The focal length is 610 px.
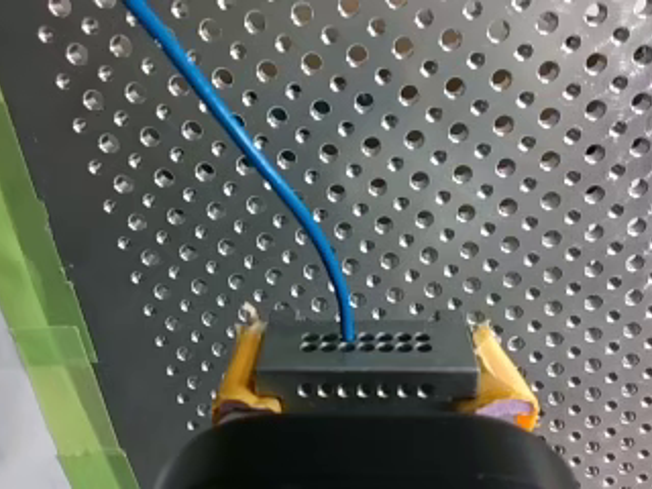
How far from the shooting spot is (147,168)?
296mm

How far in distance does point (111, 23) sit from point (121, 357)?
17.6 cm

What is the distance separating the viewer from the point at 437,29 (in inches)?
10.26

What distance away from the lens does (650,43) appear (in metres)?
0.257

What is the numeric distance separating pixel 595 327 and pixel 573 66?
13.8 cm

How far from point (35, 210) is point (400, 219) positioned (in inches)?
7.04

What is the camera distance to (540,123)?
0.277 metres

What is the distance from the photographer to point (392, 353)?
11.3 centimetres

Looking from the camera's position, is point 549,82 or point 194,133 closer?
point 549,82

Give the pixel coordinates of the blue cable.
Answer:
[263, 168]

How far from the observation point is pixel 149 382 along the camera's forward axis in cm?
35.3

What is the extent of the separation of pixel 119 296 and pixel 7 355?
8.2 cm

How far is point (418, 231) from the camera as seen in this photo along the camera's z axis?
30.1cm

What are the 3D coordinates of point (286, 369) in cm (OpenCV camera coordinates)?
(-0.7, 2.3, 11.2)

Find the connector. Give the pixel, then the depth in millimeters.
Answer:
(367, 367), 110 millimeters

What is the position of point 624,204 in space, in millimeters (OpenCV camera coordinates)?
(142, -19, 289)

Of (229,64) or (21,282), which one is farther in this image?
(21,282)

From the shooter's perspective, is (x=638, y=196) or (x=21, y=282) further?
(x=21, y=282)

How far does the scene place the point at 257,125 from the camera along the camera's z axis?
28.3 centimetres
